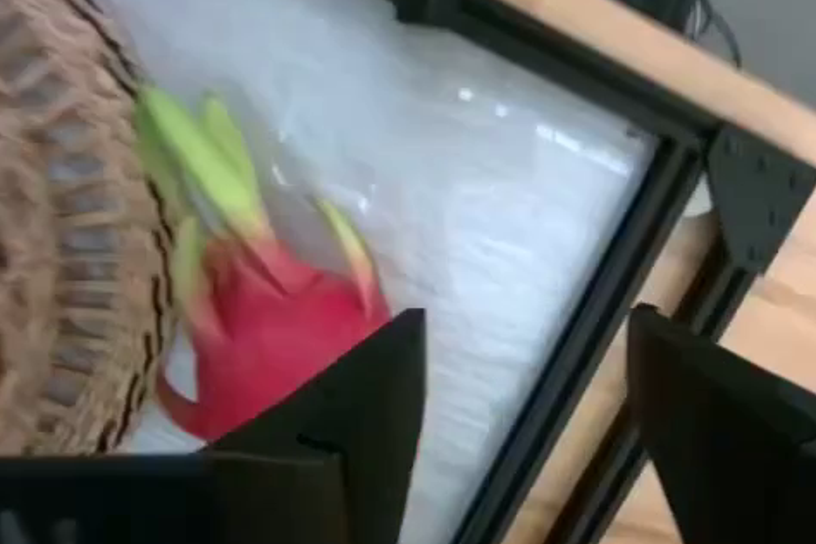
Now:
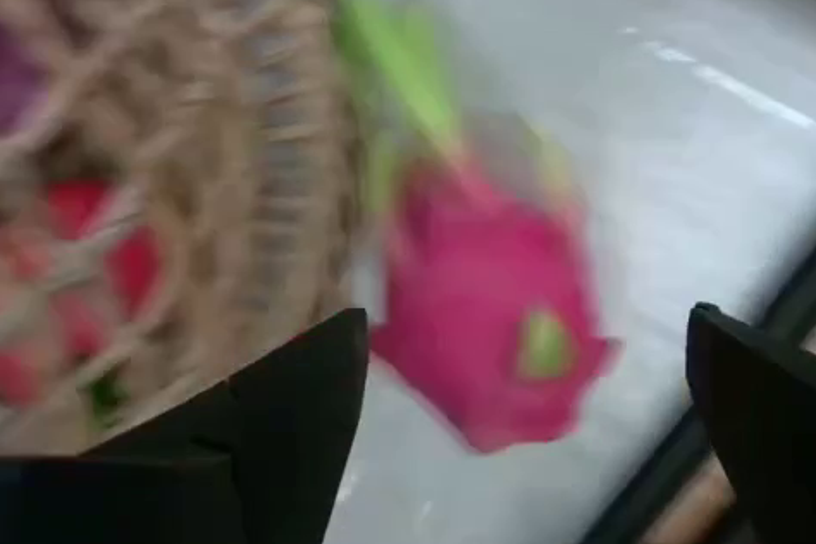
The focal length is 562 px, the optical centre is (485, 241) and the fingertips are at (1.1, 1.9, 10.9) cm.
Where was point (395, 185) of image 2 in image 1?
[200, 265]
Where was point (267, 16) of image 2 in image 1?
[62, 109]
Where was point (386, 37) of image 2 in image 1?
[184, 130]
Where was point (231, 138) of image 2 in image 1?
[28, 229]
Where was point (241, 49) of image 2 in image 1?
[35, 141]
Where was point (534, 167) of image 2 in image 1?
[333, 239]
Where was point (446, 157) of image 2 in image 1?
[248, 237]
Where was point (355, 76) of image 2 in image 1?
[158, 162]
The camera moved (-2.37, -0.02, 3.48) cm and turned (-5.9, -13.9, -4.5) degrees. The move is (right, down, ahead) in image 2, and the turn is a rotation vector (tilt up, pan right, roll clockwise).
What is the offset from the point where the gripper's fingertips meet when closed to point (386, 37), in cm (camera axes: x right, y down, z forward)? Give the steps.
In image 1: (184, 130)
Lens distortion: small
With the camera's turn undone = (184, 130) rotated by (5.9, 13.9, 4.5) degrees = (347, 64)
Parallax in x = 347 - 386 = -39 px
Pixels from centre = 347 - 485 = -138 px
Depth = (focal length * move right - pixels from centre * move ahead) / parallax = (562 * (-2.37) - (-138) * 3.48) / (-39) = (-1331.94 - (-480.24)) / (-39) = -851.7 / (-39) = 21.8 cm
Right of the camera = (x - centre x) * depth / focal length = (386 - 485) * 21.8 / 562 = -3.8 cm
Down from the camera = (y - centre y) * depth / focal length = (37 - 241) * 21.8 / 562 = -7.9 cm
From the fingertips = (right, down, depth) - fingertips = (-3.8, -7.9, 21.8) - (1.1, 1.9, 10.9) = (-4.9, -9.8, 10.9) cm
Would closing now pinch that exact spot? no
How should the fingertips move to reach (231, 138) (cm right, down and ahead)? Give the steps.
In image 1: (28, 229)
Lens distortion: small, but the parallax is too slight for a reliable depth
Depth by eye ≈ 26.1 cm
Right of the camera = (x - centre x) * depth / focal length = (231 - 485) * 26.1 / 562 = -11.8 cm
Down from the camera = (y - centre y) * depth / focal length = (138 - 241) * 26.1 / 562 = -4.8 cm
From the fingertips = (right, down, depth) - fingertips = (-11.8, -4.8, 26.1) - (1.1, 1.9, 10.9) = (-12.9, -6.7, 15.2) cm
Would closing now pinch that exact spot? no
